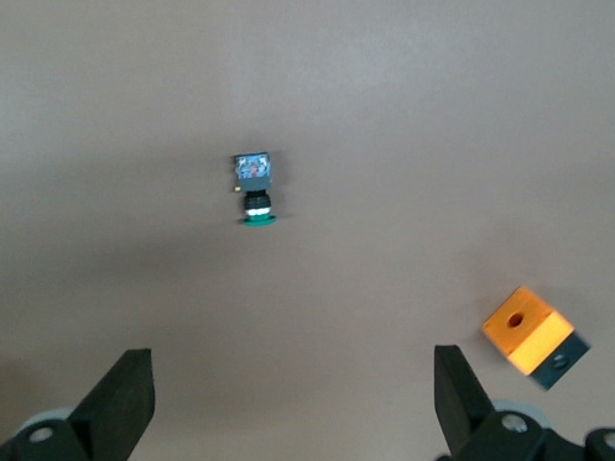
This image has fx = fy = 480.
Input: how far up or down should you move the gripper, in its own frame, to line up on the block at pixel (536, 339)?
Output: Move 152 mm down.
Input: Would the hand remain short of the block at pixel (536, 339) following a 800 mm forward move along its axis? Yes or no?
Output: no
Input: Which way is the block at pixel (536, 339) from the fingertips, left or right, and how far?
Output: Best guess: 242 mm right.
